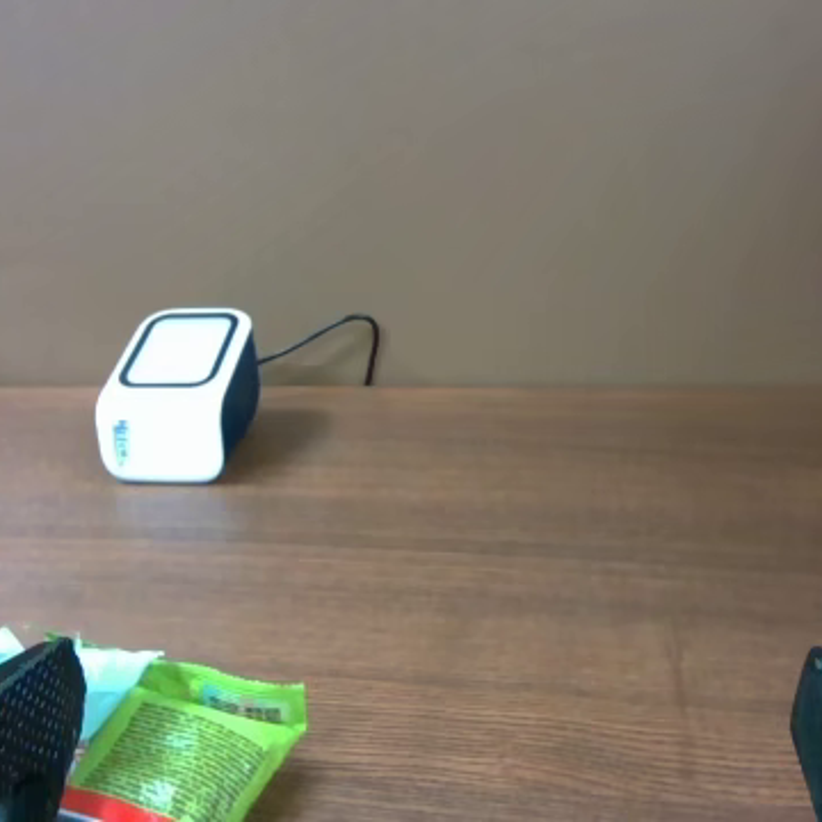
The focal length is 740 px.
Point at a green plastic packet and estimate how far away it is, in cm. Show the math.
Pixel: (199, 734)
Edge pixels: (92, 740), (295, 740)
Span in the image = 295 - 92 = 203 px
Physical span ≈ 7.2 cm
Distance from the camera = focal length × physical span / span in the image = 740 × 7.2 / 203 = 26.2 cm
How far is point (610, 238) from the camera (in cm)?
57.0
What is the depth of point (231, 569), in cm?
41.9
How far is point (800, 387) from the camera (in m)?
0.600
